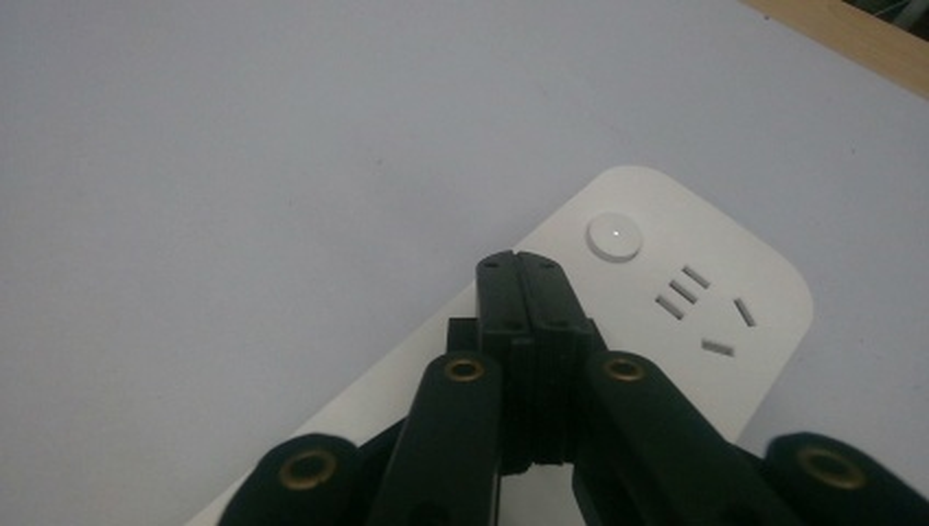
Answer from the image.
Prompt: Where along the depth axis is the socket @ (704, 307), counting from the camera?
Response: Its depth is about 120 mm.

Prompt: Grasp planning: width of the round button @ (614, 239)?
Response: Best guess: 15 mm.

